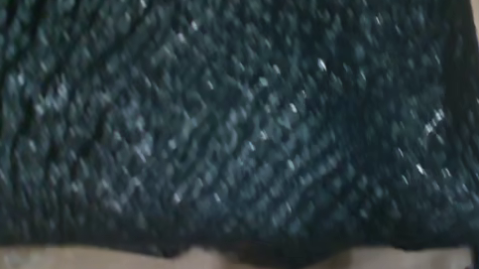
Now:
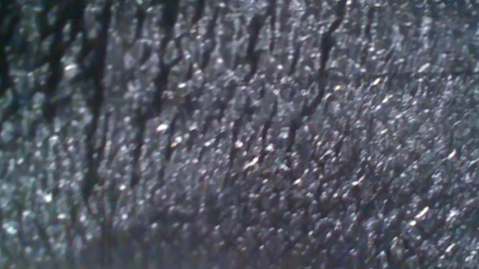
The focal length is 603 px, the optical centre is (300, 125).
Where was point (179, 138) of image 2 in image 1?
out of view
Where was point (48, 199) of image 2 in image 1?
out of view
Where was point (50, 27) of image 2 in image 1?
out of view
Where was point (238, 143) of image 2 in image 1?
out of view
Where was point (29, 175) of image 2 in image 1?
out of view
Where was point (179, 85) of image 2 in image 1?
out of view
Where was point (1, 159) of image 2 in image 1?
out of view
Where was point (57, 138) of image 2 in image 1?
out of view
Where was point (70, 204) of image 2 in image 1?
out of view
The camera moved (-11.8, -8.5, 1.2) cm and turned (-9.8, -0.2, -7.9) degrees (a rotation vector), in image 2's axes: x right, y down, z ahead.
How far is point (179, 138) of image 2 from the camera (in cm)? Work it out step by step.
In image 1: out of view, so can't triangulate
Depth by eye: about 24.1 cm
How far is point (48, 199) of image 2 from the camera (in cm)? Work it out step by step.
In image 1: out of view, so can't triangulate
Depth by eye: about 23.2 cm
